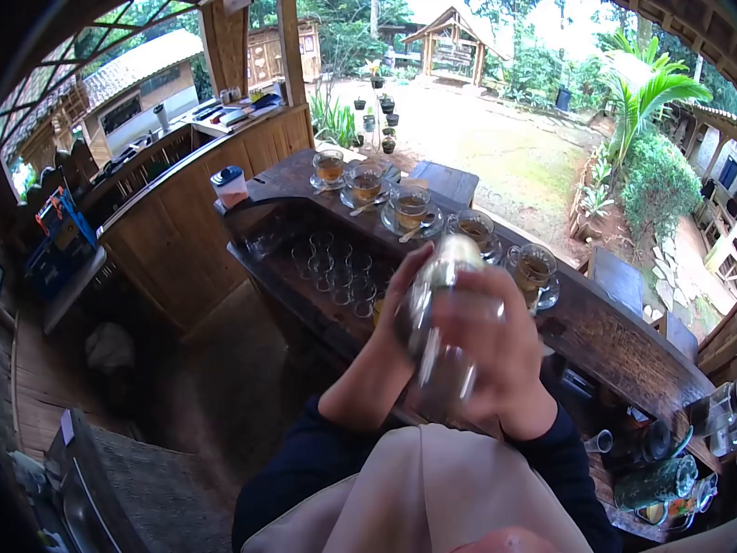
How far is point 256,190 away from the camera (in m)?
0.746

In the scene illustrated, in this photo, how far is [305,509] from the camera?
6.40 inches

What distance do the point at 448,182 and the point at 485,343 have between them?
1200mm

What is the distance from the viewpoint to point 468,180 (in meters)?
1.233

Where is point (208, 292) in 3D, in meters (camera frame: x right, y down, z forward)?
(-0.957, 0.088, 1.491)

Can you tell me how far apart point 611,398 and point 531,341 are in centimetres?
61.4

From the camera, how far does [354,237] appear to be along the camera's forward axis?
2.504ft

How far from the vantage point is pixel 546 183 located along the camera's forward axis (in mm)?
2994

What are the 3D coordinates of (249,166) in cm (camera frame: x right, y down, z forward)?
(-64.2, -59.0, 134.1)

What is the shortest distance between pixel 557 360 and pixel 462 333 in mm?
571

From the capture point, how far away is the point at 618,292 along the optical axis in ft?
2.602

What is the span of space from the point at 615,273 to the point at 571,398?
77.0 cm

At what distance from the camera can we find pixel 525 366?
154 millimetres

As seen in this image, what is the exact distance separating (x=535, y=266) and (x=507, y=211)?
8.395ft

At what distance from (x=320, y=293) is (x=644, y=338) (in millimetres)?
808

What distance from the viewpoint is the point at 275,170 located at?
0.817 m

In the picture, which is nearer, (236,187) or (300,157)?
(236,187)

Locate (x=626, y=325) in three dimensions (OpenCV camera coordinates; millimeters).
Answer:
(581, 105, 433)

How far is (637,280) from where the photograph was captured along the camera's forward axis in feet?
2.711
